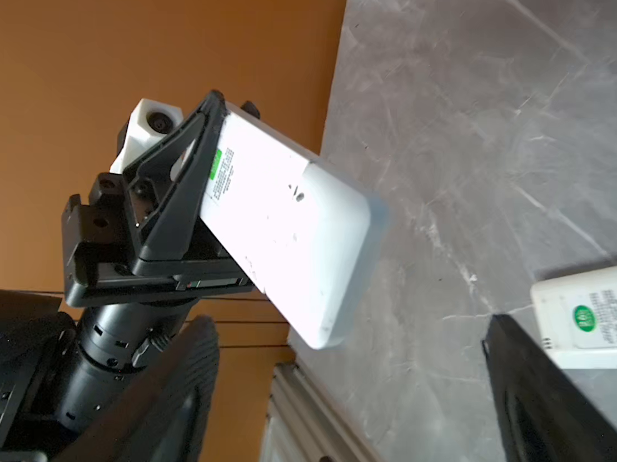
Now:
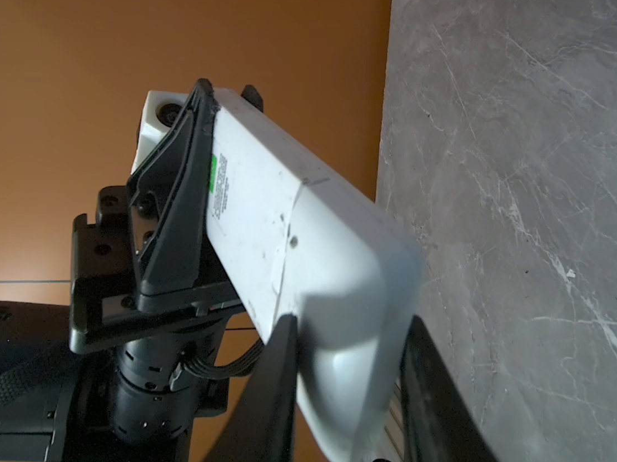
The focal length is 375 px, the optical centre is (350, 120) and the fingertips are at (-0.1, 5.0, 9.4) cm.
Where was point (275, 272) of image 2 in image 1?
[277, 226]
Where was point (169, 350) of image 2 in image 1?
[138, 326]
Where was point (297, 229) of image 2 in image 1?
[304, 188]
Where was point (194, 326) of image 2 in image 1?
[169, 300]
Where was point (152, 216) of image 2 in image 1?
[148, 198]
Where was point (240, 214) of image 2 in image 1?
[245, 188]
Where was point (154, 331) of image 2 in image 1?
[139, 297]
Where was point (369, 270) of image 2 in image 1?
[361, 211]
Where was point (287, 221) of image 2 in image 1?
[294, 186]
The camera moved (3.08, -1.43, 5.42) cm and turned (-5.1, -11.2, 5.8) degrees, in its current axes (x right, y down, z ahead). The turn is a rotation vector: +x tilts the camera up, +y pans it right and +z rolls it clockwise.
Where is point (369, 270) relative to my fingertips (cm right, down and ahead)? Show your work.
Same point in image 1: (361, 211)
Lens distortion: small
Without the rotation = (361, 211) rotated by (5.1, 11.2, -5.8) degrees = (442, 173)
Shift in y = 173 - 270 = -97 px
Pixels from centre = 173 - 120 = 53 px
Depth = (focal length * move down - pixels from centre * move ahead) / shift = (375 * (-1.43) - 53 * 5.42) / (-97) = (-536.25 - 287.26) / (-97) = -823.51 / (-97) = 8.5 cm
Right of the camera ~ 0.4 cm
Down from the camera ~ 3.2 cm
From the fingertips = (right, down, depth) - fingertips = (0.4, 3.2, 8.5) - (-0.1, 5.0, 9.4) = (0.5, -1.8, -0.9) cm
Between the fingers? no
